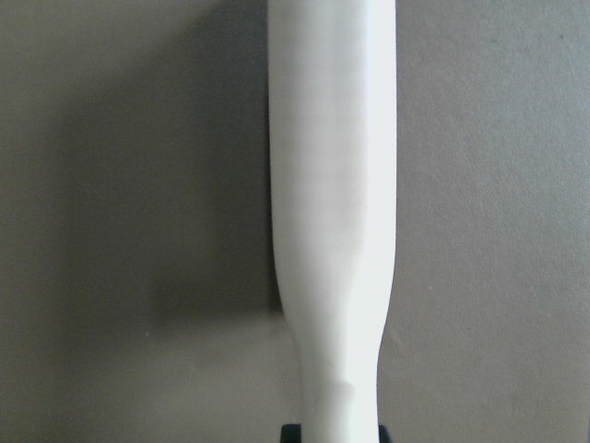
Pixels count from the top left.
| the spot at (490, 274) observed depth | 19.3 cm |
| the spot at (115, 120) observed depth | 19.2 cm |
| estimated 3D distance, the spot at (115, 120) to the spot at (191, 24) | 5.5 cm |
